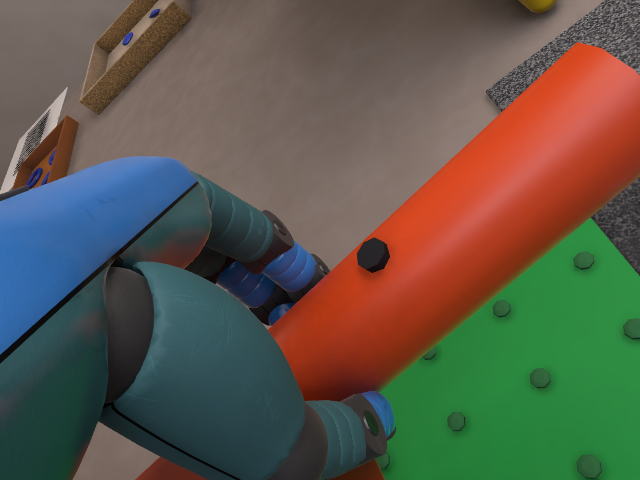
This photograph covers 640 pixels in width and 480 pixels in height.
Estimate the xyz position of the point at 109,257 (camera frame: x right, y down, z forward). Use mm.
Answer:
(-34, 3, 84)

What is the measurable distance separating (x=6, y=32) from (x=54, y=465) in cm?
275.4

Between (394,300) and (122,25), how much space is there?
144.5 centimetres

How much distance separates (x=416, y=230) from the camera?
0.149 meters

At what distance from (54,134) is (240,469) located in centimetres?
139.2

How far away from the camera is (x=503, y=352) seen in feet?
1.070

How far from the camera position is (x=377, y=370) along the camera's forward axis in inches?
6.15

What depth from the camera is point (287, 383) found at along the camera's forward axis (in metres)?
0.100

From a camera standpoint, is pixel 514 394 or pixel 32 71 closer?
pixel 514 394

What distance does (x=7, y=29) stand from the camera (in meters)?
2.282

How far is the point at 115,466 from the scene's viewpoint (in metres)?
0.533

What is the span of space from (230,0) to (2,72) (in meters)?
1.923

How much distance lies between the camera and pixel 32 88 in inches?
97.58

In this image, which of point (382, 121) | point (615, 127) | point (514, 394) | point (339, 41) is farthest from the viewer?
point (339, 41)

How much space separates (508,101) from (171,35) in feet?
2.952

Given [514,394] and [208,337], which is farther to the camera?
[514,394]

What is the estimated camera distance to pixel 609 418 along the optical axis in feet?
0.896

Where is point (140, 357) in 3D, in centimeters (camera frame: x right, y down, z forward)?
(-2.8, 1.8, 8.1)

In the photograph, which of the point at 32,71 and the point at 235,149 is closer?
the point at 235,149

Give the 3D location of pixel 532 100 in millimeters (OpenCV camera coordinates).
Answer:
(58, -38, 143)

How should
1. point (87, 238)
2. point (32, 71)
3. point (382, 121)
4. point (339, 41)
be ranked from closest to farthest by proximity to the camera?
point (87, 238), point (382, 121), point (339, 41), point (32, 71)

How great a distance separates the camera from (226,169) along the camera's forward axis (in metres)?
0.684

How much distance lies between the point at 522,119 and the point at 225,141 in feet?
2.038
